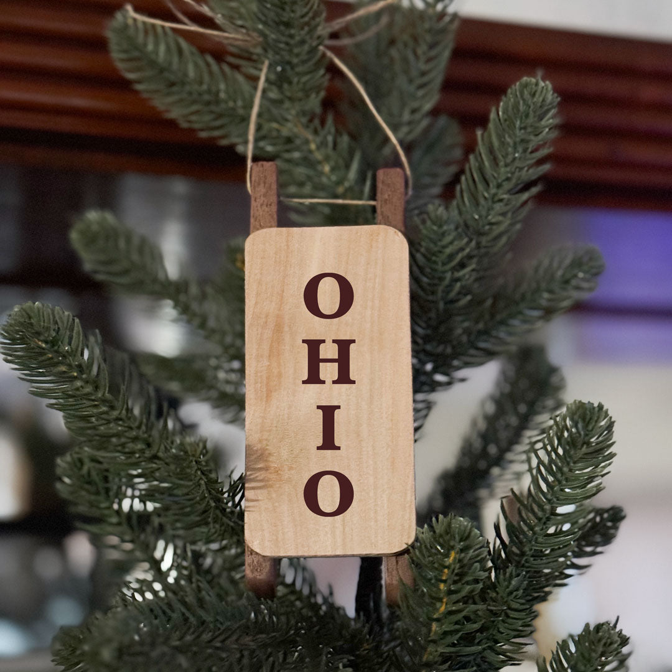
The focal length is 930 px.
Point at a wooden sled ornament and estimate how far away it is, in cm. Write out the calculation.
Position in the image: (328, 387)
Opposite edges: (271, 162), (328, 552)
Span in pixels = √((328 - 271)² + (552 - 162)²) = 394 px
True span ≈ 11.5 cm
Distance from the camera = focal length · true span / span in pixels = 930 · 11.5 / 394 = 27.1 cm
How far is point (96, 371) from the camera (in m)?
0.26
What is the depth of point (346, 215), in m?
0.32
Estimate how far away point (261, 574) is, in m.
0.27
